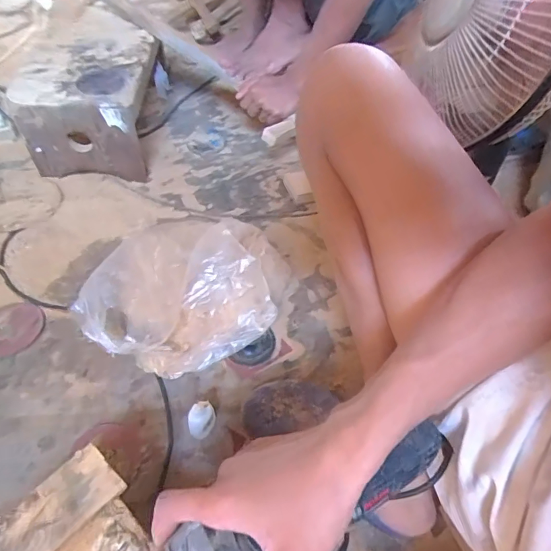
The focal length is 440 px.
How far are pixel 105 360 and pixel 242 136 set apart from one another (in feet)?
2.09

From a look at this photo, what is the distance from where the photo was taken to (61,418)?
63.8 cm

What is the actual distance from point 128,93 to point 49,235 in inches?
11.82

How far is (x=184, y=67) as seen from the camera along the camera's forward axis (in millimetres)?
1262

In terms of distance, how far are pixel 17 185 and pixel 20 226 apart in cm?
11.7

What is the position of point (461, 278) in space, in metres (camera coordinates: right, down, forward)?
(0.146, 0.002, 0.349)

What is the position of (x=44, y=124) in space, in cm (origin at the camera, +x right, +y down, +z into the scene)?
(-43.6, -28.6, 82.8)

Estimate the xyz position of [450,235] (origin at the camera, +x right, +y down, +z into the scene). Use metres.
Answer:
(0.163, -0.037, 0.412)

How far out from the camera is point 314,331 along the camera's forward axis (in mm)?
745

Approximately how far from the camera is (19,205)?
0.87 metres

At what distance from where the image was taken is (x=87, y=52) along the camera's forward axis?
34.79 inches

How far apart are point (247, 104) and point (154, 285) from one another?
449mm

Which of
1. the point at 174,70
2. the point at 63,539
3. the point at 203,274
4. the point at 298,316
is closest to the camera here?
the point at 63,539

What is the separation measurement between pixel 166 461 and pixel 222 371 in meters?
0.15

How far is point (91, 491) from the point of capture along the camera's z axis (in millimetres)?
420

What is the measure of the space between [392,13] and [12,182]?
85.1 centimetres

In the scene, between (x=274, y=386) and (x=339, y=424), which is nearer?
(x=339, y=424)

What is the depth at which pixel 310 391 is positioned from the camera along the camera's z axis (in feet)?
2.05

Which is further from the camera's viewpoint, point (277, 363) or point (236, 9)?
point (236, 9)

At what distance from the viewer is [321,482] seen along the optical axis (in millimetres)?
294

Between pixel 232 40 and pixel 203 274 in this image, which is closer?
pixel 203 274

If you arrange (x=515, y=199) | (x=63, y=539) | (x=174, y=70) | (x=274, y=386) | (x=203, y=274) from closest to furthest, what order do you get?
1. (x=63, y=539)
2. (x=274, y=386)
3. (x=203, y=274)
4. (x=515, y=199)
5. (x=174, y=70)

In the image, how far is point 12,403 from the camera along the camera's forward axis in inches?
25.07
